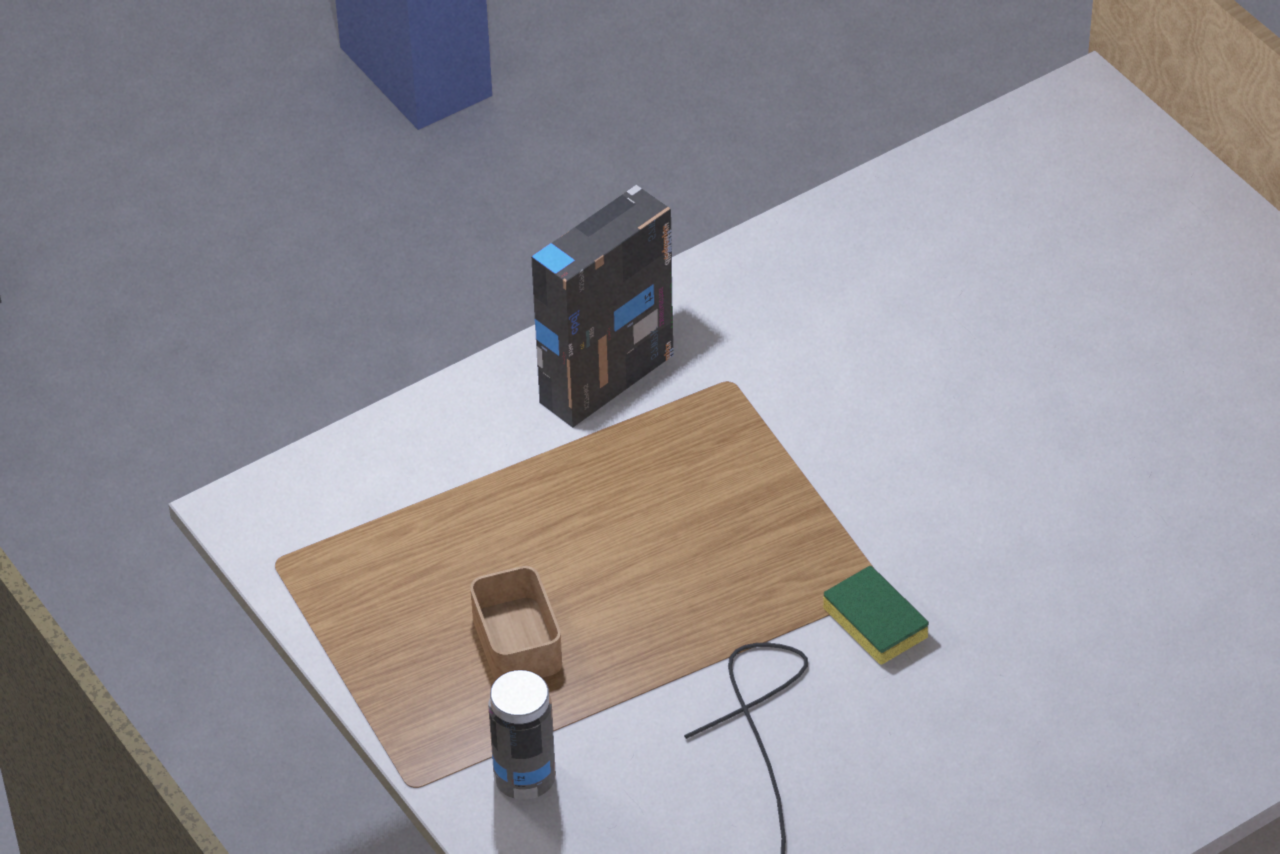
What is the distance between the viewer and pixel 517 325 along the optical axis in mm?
5680

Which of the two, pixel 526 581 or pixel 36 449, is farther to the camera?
pixel 36 449

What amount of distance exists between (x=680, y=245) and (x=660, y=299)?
1508mm

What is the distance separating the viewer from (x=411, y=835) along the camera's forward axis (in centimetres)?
504.1

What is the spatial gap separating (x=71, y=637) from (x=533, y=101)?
4.121 ft

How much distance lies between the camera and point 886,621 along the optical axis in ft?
13.32

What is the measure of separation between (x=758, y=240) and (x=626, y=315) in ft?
1.01

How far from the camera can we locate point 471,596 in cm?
407.2

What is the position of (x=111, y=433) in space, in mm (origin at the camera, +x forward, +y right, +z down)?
(5545, -772, 9)

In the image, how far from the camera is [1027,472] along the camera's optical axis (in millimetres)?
4242

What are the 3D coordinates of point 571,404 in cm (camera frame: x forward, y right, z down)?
(427.0, -7.7, -2.5)

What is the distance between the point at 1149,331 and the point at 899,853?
80.7cm

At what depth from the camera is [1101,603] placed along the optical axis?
4.11 metres

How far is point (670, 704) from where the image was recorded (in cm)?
402.7

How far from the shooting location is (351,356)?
5.64m

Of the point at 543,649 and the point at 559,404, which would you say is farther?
the point at 559,404
